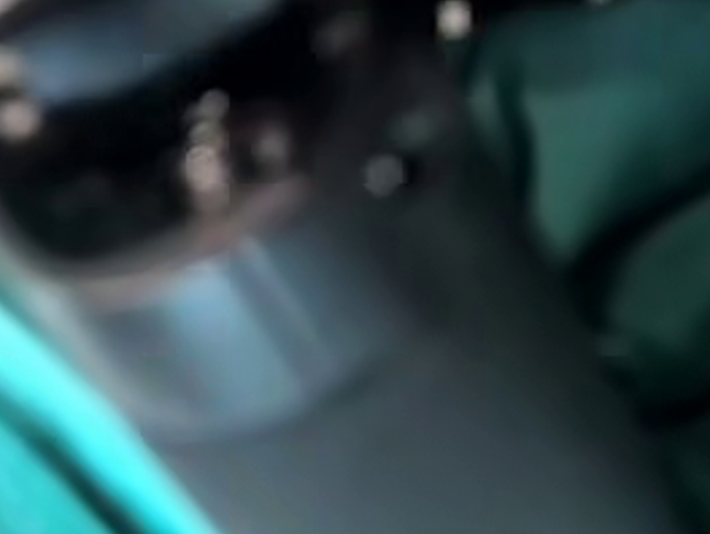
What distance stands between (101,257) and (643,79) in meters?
0.067

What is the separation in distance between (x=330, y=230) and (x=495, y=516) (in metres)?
0.033

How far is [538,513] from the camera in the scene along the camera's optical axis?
79mm

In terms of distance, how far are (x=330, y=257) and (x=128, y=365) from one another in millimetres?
19

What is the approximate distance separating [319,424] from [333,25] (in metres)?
0.033

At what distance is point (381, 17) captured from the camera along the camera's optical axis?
66 millimetres

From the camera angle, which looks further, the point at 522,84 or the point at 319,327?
the point at 522,84

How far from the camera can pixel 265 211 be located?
0.060m

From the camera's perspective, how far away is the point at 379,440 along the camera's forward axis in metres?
0.071

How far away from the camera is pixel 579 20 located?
0.099m

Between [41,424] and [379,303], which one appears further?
[41,424]

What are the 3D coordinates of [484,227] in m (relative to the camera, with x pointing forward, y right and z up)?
(0.070, 0.011, 0.003)

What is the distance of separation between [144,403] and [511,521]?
0.035m

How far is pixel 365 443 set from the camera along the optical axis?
71mm

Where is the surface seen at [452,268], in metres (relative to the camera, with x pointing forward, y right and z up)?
(0.068, 0.008, 0.000)

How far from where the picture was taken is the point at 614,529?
8.3 cm

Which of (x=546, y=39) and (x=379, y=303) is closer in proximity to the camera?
(x=379, y=303)

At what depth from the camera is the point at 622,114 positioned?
0.097 meters

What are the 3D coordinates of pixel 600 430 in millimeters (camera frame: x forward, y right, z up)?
(81, 23, -15)

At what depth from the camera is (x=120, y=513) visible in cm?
10.0

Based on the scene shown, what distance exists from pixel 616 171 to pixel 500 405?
0.128ft
